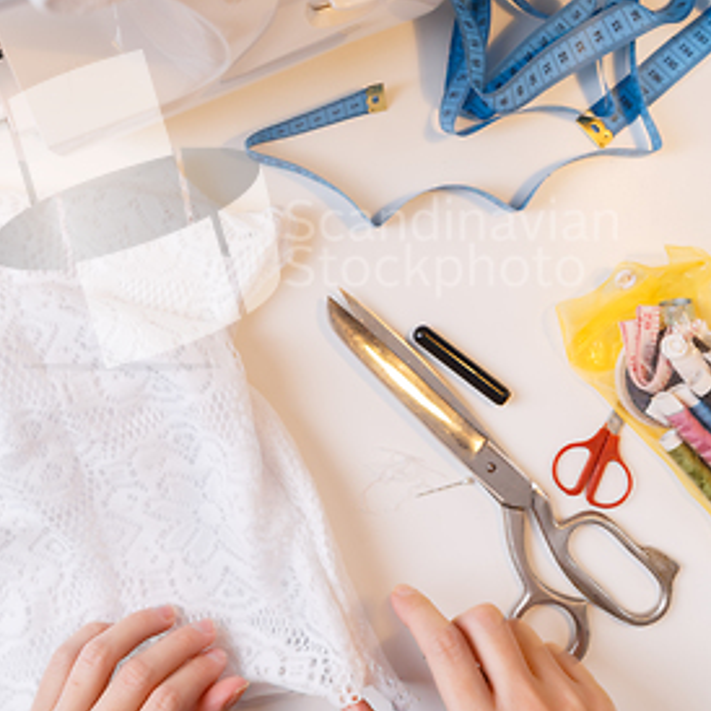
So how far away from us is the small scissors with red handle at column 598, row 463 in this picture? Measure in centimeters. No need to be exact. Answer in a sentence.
The small scissors with red handle at column 598, row 463 lies at roughly 62 cm from the camera.

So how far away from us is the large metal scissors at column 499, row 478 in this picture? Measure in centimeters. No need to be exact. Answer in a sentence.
The large metal scissors at column 499, row 478 lies at roughly 61 cm from the camera.

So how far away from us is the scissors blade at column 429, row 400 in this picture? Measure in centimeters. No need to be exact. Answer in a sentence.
The scissors blade at column 429, row 400 lies at roughly 62 cm from the camera.

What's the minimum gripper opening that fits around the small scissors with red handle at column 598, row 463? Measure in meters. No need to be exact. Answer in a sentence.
The breadth of the small scissors with red handle at column 598, row 463 is about 0.04 m.

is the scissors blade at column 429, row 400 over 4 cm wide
no

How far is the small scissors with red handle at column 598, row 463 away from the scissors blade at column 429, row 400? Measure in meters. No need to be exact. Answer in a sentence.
The small scissors with red handle at column 598, row 463 and the scissors blade at column 429, row 400 are 0.09 m apart.

